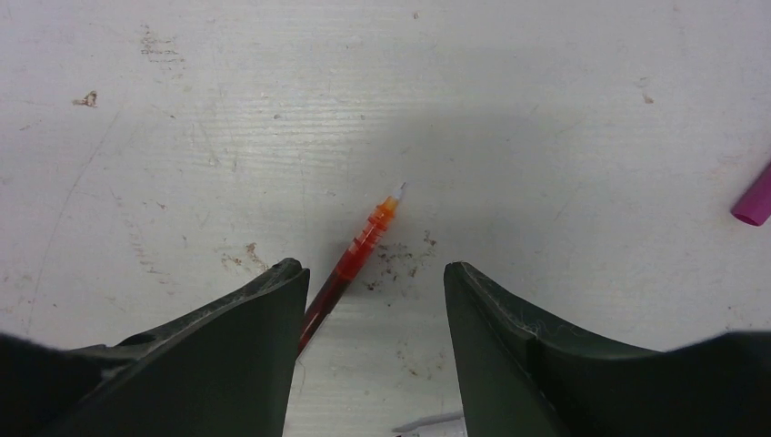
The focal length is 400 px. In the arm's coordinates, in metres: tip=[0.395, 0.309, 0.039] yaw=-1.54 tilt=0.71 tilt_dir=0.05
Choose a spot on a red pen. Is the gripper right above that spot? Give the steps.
Red pen: at (352, 261)
Spot straight below the gripper: (376, 250)
Offset right in the picture ≈ -0.010 m
Offset up in the picture ≈ -0.005 m
Picture right, in the arm's axes = (cos(yaw), sin(yaw)) = (cos(-1.54), sin(-1.54)) = (0.031, -1.000)
Picture up, in the arm's axes = (-sin(yaw), cos(yaw)) = (1.000, 0.031)
Move = offset right * picture right + offset up * picture up = -0.010 * (0.031, -1.000) + (-0.005) * (1.000, 0.031) = (-0.005, 0.010) m
New position = tip + move = (0.395, 0.309) + (-0.005, 0.010) = (0.390, 0.319) m
Length of the move = sqrt((-0.005)^2 + 0.010^2) = 0.011 m
Lined up (within 0.02 m)? 0.011 < 0.02, so yes
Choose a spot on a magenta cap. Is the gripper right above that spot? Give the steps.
Magenta cap: at (750, 209)
Spot straight below the gripper: (376, 250)
Offset right in the picture ≈ 0.160 m
Offset up in the picture ≈ 0.018 m
Picture right, in the arm's axes = (cos(yaw), sin(yaw)) = (cos(-1.54), sin(-1.54)) = (0.031, -1.000)
Picture up, in the arm's axes = (-sin(yaw), cos(yaw)) = (1.000, 0.031)
Move = offset right * picture right + offset up * picture up = 0.160 * (0.031, -1.000) + 0.018 * (1.000, 0.031) = (0.023, -0.159) m
New position = tip + move = (0.395, 0.309) + (0.023, -0.159) = (0.418, 0.150) m
Length of the move = sqrt(0.023^2 + (-0.159)^2) = 0.161 m
Lined up (within 0.02 m)? 0.161 >= 0.02, so no
